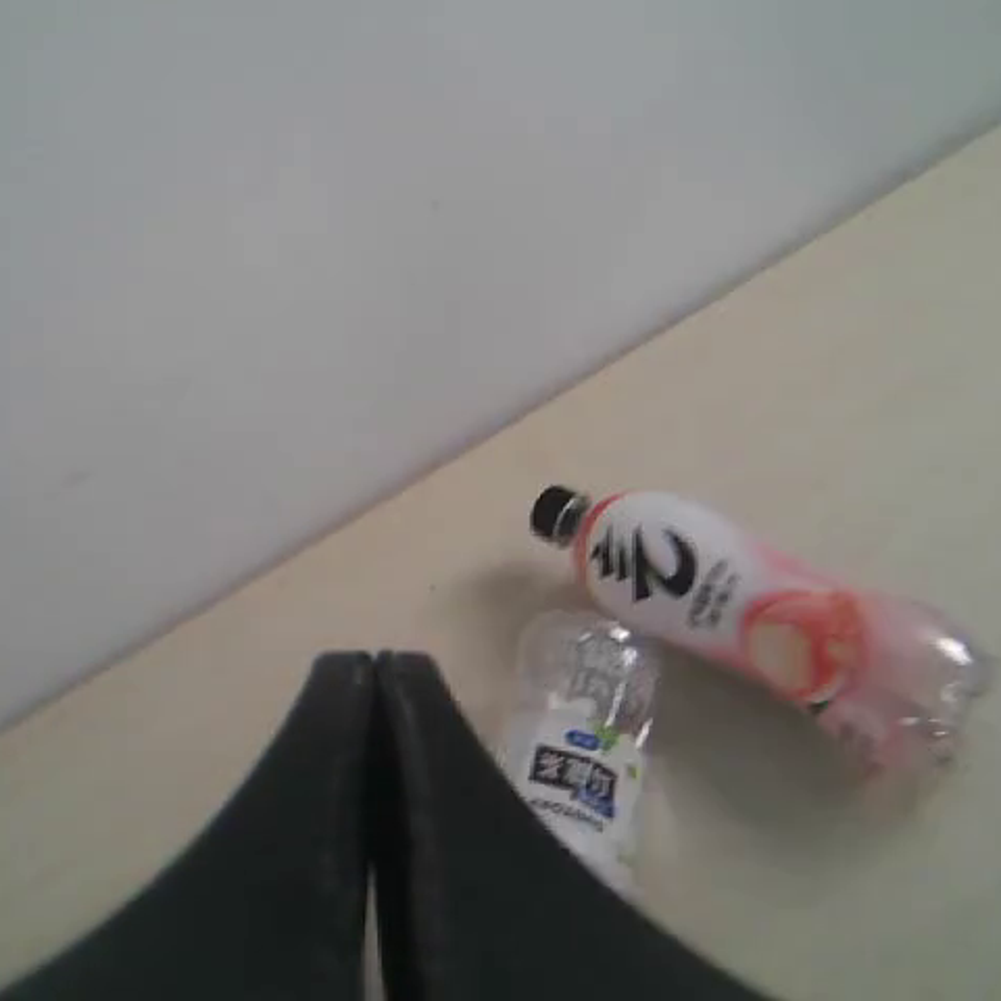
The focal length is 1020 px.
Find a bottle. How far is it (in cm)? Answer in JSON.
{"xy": [874, 666], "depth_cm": 39.8}
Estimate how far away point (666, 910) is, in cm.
41.3
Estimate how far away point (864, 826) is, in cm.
41.5
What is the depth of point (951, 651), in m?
0.39
